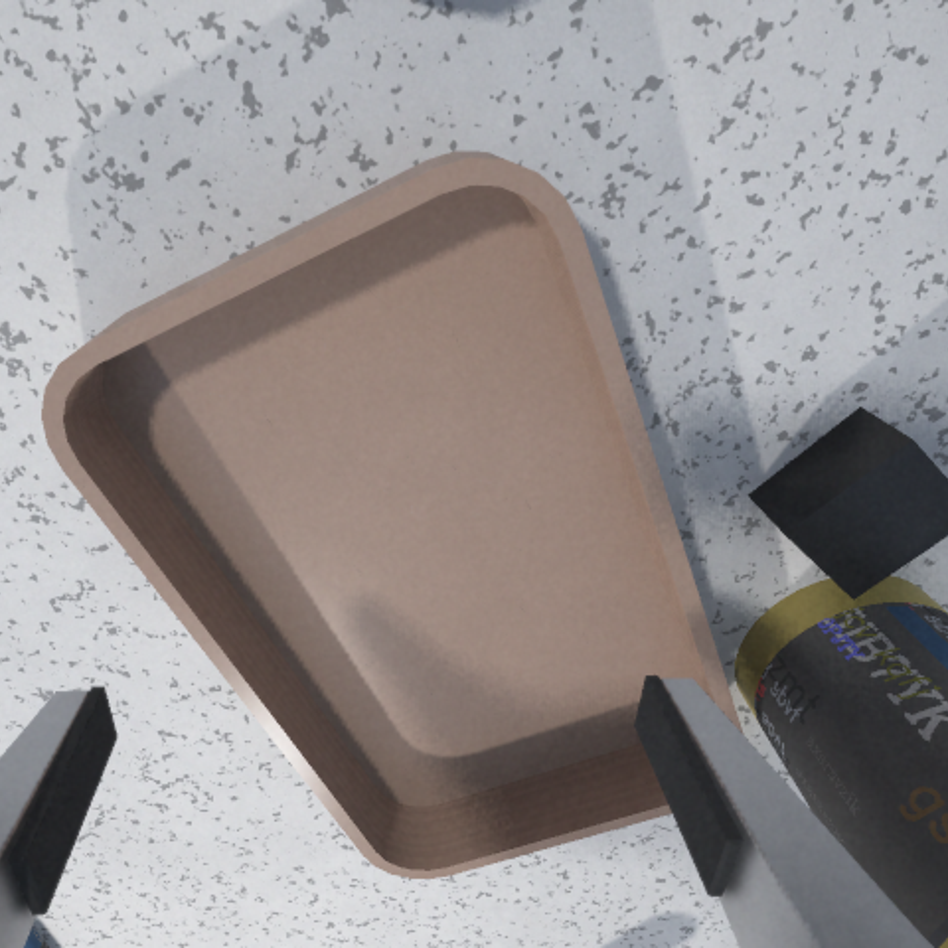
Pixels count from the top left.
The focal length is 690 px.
The block — how far ahead of the fingertips along the approach axis? Measure in centimetres.
Answer: It's 7 cm.
The spot at 439,619 — how far ahead of the fingertips along the approach axis? Measure in centimetres.
Answer: It's 9 cm.
The tray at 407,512 — how far ahead of the fingertips along the approach axis? Measure in centimetres.
Answer: It's 9 cm.
The spot at 609,22 — how far ahead of the fingertips along the approach axis? Measure in centimetres.
Answer: It's 9 cm.
Side offset from my fingertips to the tray? Measure in centimetres.
Answer: Best guess: 1 cm right.
Which side of the fingers is the block on, and how far over? Measure in centimetres.
Answer: Around 13 cm right.
The spot at 609,22, relative to the gripper: left side or right side?
Answer: Should be right.
left or right for the spot at 439,619
Answer: The answer is right.
